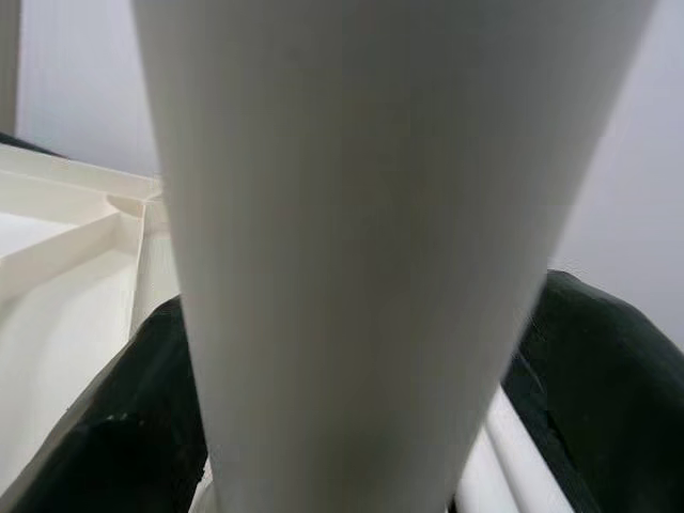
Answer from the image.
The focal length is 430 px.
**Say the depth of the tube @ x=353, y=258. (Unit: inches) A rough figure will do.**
2 inches

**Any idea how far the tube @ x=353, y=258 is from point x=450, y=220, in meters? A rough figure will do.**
0.01 meters

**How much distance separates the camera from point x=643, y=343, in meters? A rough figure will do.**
0.06 meters

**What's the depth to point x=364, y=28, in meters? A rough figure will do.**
0.04 meters

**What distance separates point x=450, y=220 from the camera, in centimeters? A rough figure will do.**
5 centimeters

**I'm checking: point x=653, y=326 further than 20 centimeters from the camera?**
no

